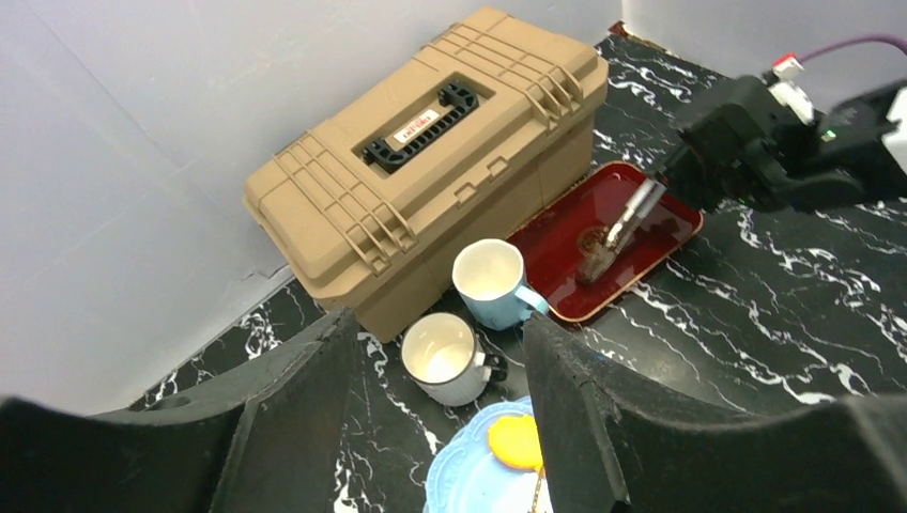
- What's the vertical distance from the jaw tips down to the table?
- 0.431 m.
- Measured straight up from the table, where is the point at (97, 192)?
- 0.268 m.
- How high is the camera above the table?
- 0.560 m.
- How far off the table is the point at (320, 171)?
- 0.215 m.
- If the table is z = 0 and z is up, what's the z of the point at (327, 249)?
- 0.216 m.
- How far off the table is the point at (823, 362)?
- 0.000 m.
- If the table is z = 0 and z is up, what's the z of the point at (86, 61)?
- 0.380 m.
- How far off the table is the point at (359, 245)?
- 0.206 m.
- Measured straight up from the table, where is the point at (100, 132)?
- 0.319 m.
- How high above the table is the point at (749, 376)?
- 0.000 m.
